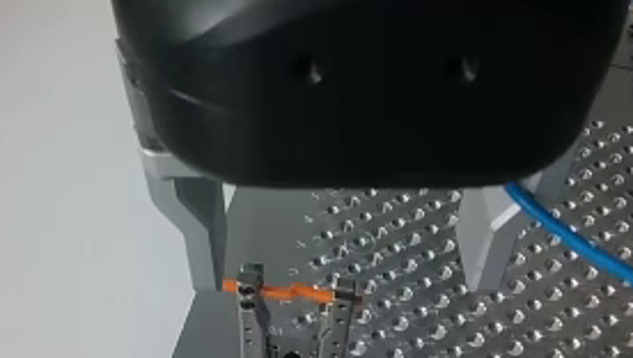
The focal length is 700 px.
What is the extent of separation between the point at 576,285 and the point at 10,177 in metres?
0.357

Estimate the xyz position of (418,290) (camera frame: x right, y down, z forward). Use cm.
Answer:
(5.7, 6.2, 38.6)

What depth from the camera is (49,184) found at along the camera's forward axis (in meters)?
0.450

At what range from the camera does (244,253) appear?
39.8 centimetres

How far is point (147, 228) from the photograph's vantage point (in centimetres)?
42.3

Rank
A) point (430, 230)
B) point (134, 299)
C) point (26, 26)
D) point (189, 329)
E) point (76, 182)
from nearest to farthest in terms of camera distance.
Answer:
point (189, 329), point (134, 299), point (430, 230), point (76, 182), point (26, 26)

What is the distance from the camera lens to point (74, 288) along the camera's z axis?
390 millimetres

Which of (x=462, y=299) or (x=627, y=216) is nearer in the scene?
(x=462, y=299)

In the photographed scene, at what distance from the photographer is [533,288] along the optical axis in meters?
0.391

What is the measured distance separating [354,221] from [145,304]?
13.1cm

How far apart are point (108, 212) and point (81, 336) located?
0.091m

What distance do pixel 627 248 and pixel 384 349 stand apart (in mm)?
164

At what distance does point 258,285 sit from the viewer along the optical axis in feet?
0.612

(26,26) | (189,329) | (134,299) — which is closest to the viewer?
(189,329)

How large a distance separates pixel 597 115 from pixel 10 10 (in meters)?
0.468

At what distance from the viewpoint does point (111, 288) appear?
1.282ft

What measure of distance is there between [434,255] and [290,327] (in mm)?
97

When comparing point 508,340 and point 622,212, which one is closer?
point 508,340

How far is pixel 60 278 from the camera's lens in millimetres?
394

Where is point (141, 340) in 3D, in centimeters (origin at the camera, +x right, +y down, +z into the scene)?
(-9.5, 8.7, 36.7)

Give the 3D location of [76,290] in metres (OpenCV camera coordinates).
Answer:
(-0.136, 0.063, 0.389)

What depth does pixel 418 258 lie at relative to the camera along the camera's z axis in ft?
1.315

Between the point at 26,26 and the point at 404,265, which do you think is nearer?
the point at 404,265
